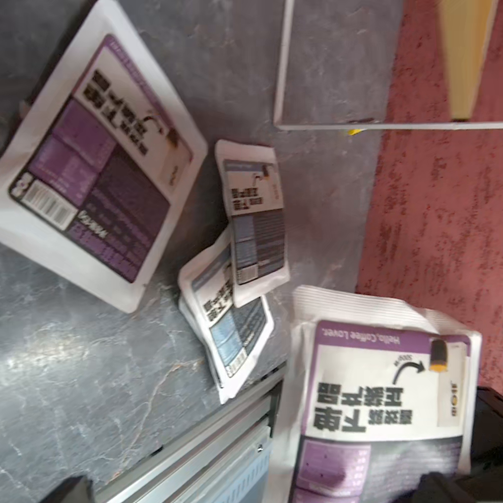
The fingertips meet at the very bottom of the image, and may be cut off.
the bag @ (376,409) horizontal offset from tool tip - right 4.6 cm
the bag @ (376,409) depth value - 12.6 cm
